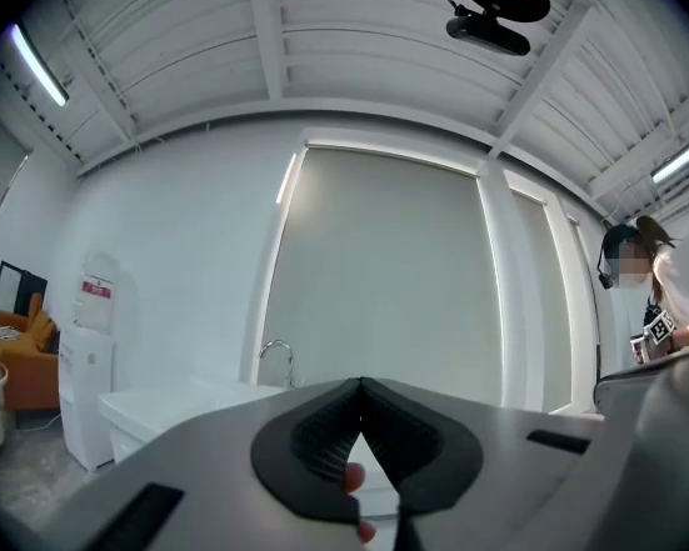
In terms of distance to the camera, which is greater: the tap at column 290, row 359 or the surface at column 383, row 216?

surface at column 383, row 216

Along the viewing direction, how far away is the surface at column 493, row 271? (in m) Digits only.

1.110

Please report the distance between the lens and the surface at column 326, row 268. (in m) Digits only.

1.088

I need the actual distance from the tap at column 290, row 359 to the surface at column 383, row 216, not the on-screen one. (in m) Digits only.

1.003

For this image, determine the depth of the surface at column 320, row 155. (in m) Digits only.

1.396

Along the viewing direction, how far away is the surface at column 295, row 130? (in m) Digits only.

1.292

